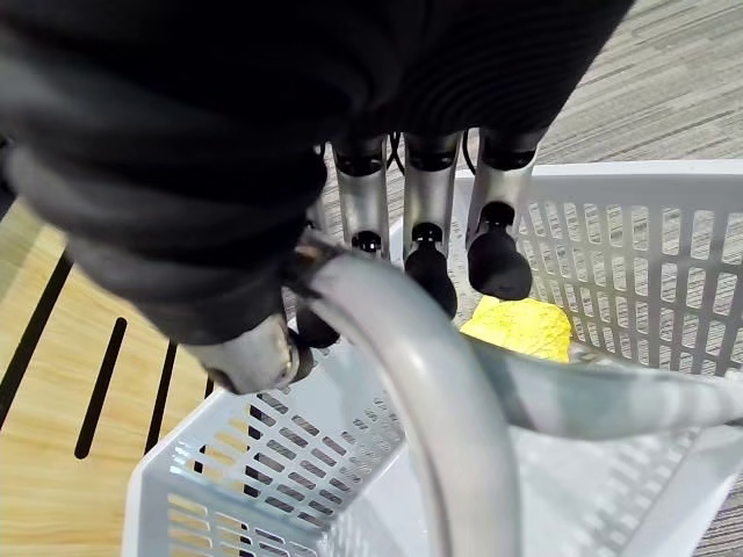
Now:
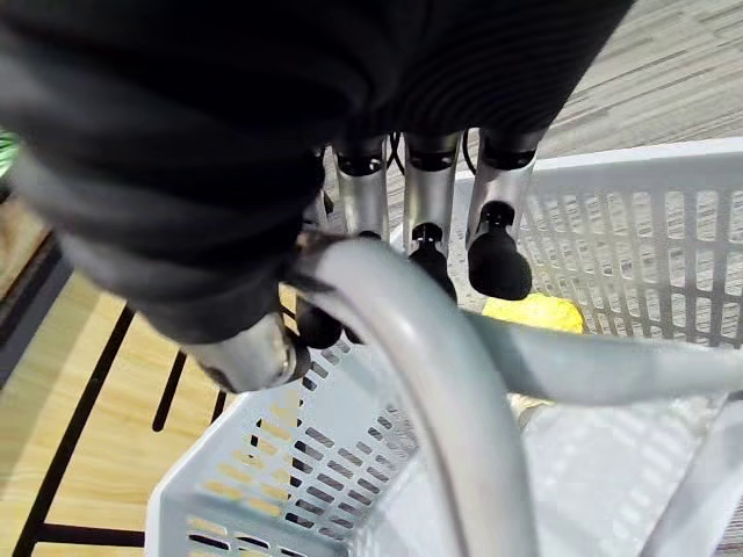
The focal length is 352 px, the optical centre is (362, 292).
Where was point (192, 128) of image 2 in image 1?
on the gripper
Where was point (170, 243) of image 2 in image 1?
on the gripper
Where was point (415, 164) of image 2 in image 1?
on the gripper
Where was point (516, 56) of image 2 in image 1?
on the gripper
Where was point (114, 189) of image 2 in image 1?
on the gripper
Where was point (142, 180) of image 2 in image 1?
on the gripper
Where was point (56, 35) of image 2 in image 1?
on the gripper
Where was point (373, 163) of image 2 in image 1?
on the gripper
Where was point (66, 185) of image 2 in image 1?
on the gripper
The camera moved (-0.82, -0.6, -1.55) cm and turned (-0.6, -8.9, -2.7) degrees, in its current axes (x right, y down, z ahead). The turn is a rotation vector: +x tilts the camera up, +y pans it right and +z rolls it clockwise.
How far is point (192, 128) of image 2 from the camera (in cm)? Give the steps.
In image 1: it moves with the camera, so can't triangulate
Depth by eye ≈ 4.7 cm
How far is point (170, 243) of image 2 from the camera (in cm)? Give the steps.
In image 1: it moves with the camera, so can't triangulate
Depth by eye ≈ 5.8 cm
